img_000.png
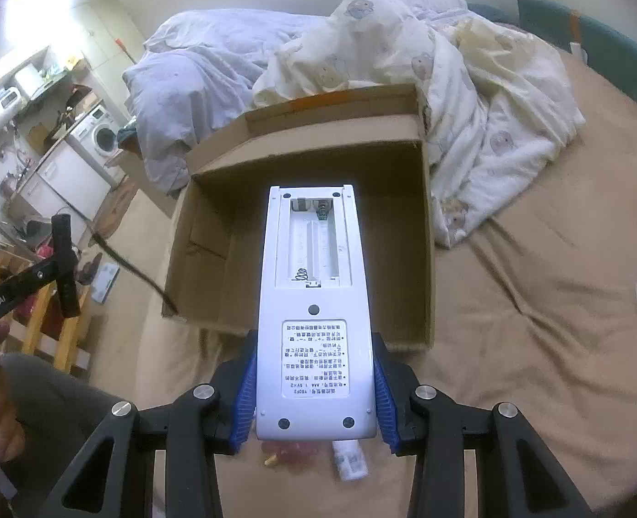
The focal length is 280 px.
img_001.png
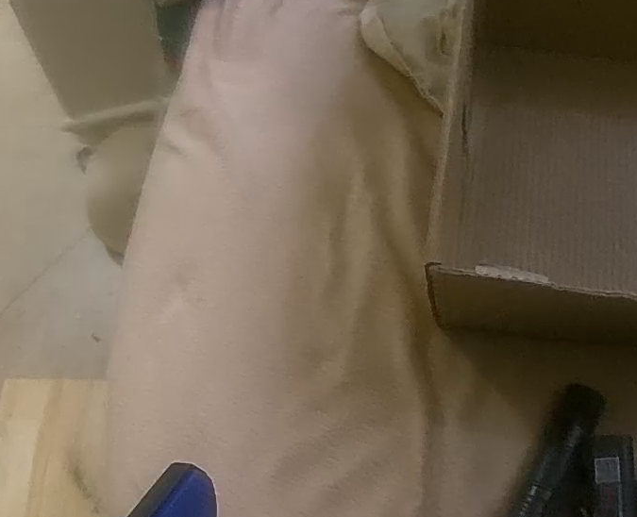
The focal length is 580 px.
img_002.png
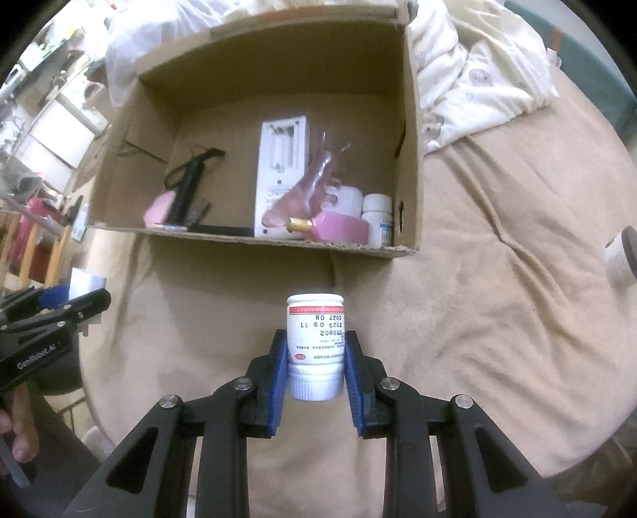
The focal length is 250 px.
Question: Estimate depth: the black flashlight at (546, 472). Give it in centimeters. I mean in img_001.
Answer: 21.4 cm

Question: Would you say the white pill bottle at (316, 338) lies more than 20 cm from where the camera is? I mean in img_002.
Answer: No

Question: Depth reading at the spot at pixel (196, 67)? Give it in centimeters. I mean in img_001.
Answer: 43.6 cm

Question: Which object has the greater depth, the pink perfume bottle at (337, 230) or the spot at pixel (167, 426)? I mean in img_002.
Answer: The pink perfume bottle at (337, 230)

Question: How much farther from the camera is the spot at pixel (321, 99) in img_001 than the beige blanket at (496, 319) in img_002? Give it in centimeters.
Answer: 22.0 cm

